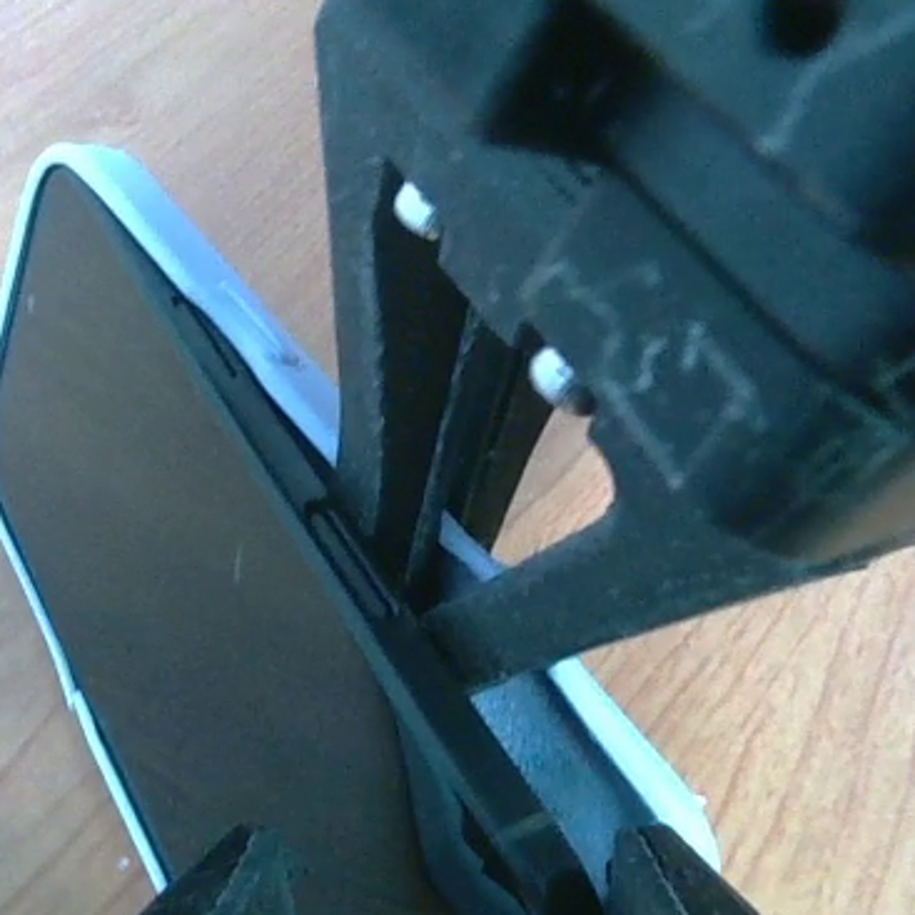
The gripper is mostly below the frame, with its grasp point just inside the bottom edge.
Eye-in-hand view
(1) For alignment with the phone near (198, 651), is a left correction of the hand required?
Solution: yes
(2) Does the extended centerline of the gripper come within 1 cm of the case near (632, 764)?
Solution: no
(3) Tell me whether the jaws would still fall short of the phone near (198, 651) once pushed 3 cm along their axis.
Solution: yes
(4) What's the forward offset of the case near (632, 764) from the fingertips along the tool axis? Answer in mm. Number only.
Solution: 9
